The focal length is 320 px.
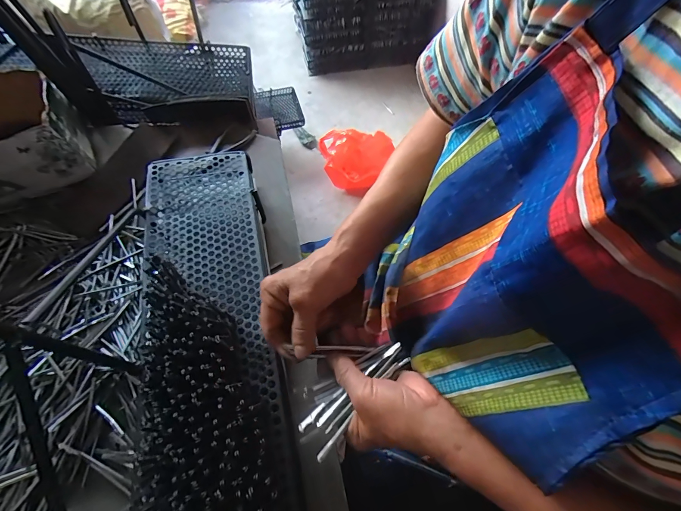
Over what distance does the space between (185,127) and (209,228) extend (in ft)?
1.101

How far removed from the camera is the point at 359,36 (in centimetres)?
157.8

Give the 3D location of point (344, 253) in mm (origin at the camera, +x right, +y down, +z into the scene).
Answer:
(4, -2, 306)

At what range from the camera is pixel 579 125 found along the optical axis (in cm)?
17.7

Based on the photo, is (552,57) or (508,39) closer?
(552,57)

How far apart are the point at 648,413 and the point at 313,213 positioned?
1.110 m

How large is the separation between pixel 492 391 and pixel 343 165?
1125mm

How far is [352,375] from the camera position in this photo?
28.2cm

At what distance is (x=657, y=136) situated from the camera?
148mm

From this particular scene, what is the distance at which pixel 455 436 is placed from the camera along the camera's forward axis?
23.7 cm

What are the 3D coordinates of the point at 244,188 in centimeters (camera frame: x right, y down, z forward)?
(-14.0, -9.8, 46.9)

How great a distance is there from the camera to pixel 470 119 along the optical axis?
0.236m

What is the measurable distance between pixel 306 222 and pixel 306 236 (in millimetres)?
51

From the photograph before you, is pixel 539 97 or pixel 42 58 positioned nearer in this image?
pixel 539 97

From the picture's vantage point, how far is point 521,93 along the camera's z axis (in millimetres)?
201

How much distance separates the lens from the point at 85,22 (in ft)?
4.633

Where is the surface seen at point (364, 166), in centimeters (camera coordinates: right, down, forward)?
(9.6, -35.9, 128.9)

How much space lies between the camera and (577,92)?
0.581ft

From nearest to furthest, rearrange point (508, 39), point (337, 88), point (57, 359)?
point (508, 39)
point (57, 359)
point (337, 88)

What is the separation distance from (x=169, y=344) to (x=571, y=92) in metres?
0.371

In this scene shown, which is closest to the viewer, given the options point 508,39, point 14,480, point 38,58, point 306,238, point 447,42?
point 508,39

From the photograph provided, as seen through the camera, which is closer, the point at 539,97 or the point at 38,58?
the point at 539,97

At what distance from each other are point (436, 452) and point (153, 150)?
66.8 centimetres
